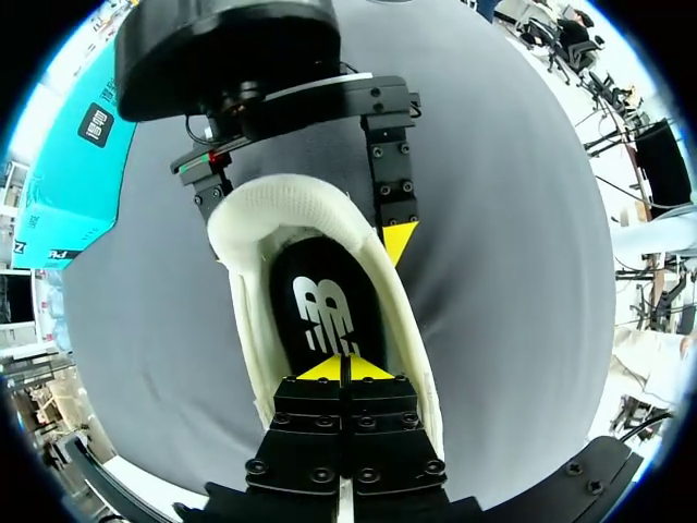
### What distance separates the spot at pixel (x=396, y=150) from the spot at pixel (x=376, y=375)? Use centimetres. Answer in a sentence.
A string stretched from the spot at pixel (x=396, y=150) to the spot at pixel (x=376, y=375) would measure 10.5 cm.

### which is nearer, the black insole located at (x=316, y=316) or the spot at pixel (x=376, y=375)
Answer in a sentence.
Between the black insole located at (x=316, y=316) and the spot at pixel (x=376, y=375), the lens is nearest to the spot at pixel (x=376, y=375).

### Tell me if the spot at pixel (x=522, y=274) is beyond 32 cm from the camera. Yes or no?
No

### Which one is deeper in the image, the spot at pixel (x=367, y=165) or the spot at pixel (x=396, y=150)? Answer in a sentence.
Of the pair the spot at pixel (x=396, y=150) and the spot at pixel (x=367, y=165), the one farther out is the spot at pixel (x=367, y=165).

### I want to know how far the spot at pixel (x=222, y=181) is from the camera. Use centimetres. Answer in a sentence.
From the lens, the spot at pixel (x=222, y=181) is about 11.0 cm away.

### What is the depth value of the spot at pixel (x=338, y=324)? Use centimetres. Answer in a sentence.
From the lens, the spot at pixel (x=338, y=324) is about 12.5 cm away.

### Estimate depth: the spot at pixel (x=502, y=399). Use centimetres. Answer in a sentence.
The spot at pixel (x=502, y=399) is at a depth of 16.1 cm.

